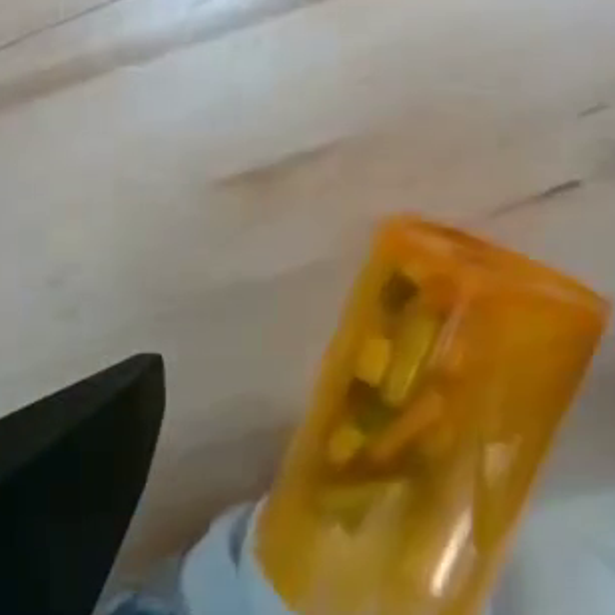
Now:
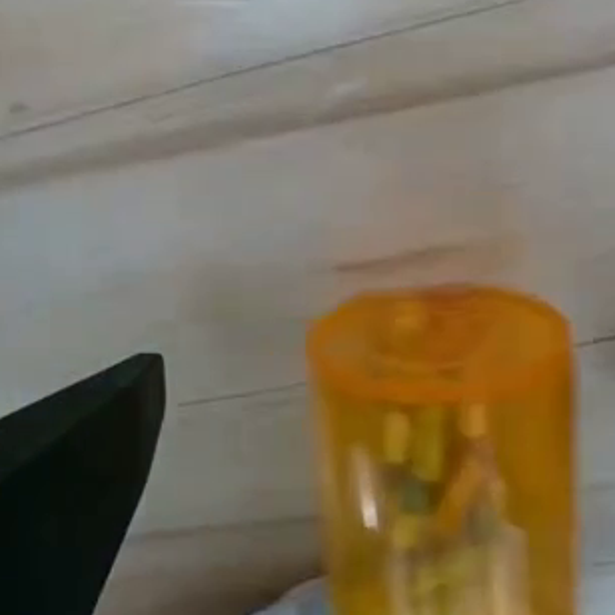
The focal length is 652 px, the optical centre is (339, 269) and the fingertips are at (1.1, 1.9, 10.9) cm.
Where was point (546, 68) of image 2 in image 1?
out of view
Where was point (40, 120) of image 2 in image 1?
out of view
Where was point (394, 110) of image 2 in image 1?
[258, 22]
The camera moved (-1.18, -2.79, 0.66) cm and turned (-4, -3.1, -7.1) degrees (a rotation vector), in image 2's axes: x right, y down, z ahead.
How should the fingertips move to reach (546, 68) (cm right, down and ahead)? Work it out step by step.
In image 1: out of view, so can't triangulate
Depth by eye ≈ 10.4 cm
Right of the camera = (x − centre x) × depth ÷ focal length = (546 − 339) × 10.4 ÷ 652 = 3.3 cm
Down from the camera = (y − centre y) × depth ÷ focal length = (68 − 269) × 10.4 ÷ 652 = -3.2 cm
From the fingertips = (right, down, depth) − fingertips = (3.3, -3.2, 10.4) − (1.1, 1.9, 10.9) = (2.2, -5.1, -0.5) cm
Between the fingers? no
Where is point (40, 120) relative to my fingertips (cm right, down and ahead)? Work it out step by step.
In image 1: out of view, so can't triangulate
Depth by eye ≈ 11.5 cm
Right of the camera = (x − centre x) × depth ÷ focal length = (40 − 339) × 11.5 ÷ 652 = -5.3 cm
Down from the camera = (y − centre y) × depth ÷ focal length = (120 − 269) × 11.5 ÷ 652 = -2.6 cm
From the fingertips = (right, down, depth) − fingertips = (-5.3, -2.6, 11.5) − (1.1, 1.9, 10.9) = (-6.4, -4.5, 0.6) cm
Between the fingers? no
